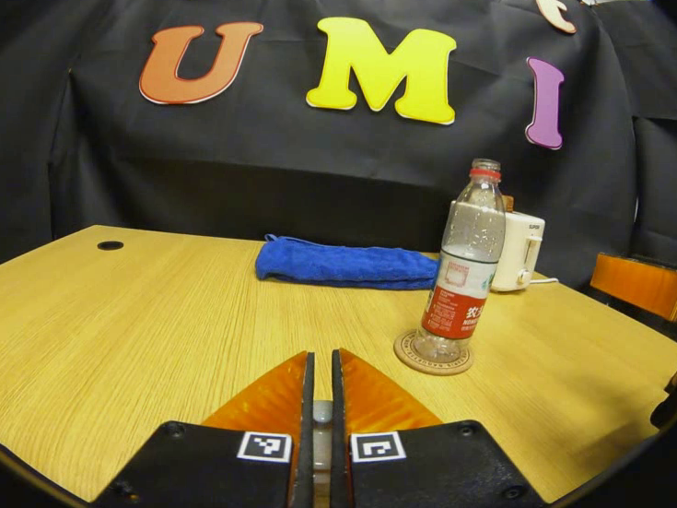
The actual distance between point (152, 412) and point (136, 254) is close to 0.376 m.
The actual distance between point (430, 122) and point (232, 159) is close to 0.449 m.
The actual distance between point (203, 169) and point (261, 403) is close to 0.589 m.
